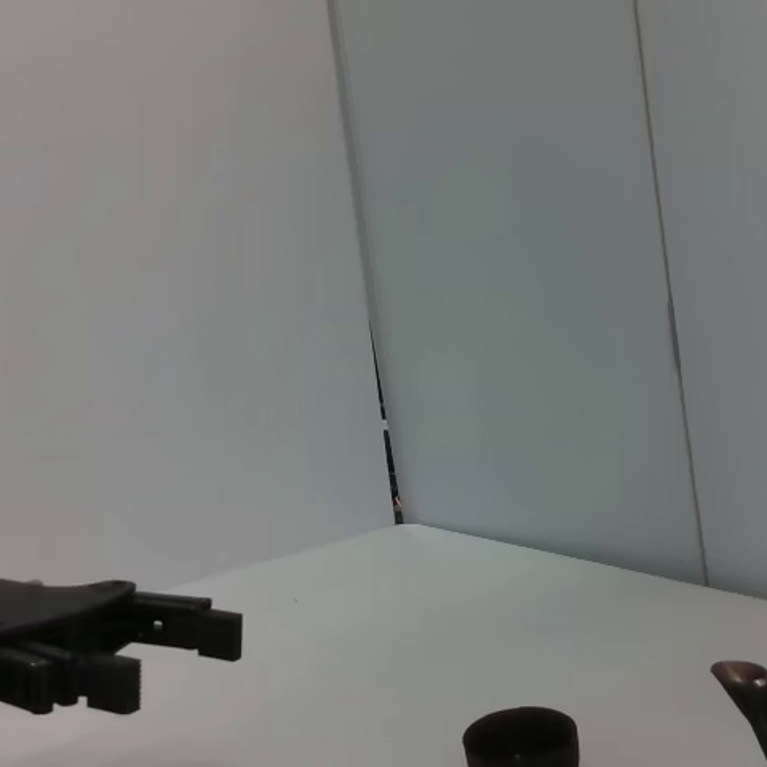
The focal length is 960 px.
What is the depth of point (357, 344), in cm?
98.0
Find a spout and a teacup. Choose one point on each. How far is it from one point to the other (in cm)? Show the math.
Spout: pixel (751, 695), depth ~ 30.3 cm
Teacup: pixel (521, 740), depth ~ 45.2 cm
Offset across the image ~ 8.9 cm
Depth offset = 45.2 - 30.3 = 14.9 cm
Distance = sqrt(offset across the image**2 + depth offset**2) = sqrt(8.9**2 + 14.9**2) = 17.4 cm
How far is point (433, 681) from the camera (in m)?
0.580
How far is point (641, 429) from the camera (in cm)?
71.4
